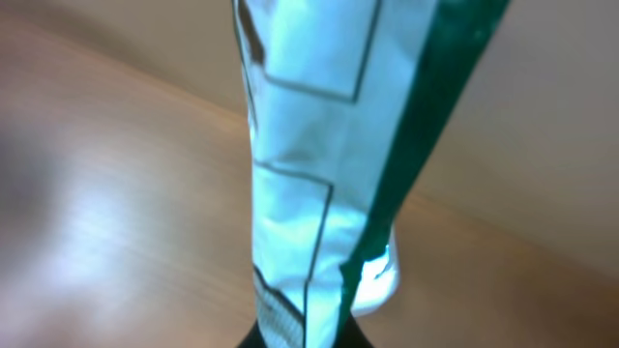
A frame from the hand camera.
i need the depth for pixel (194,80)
Maybe 52.1 centimetres.

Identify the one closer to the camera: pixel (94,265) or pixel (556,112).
Pixel (556,112) is nearer.

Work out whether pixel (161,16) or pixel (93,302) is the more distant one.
The farther one is pixel (161,16).

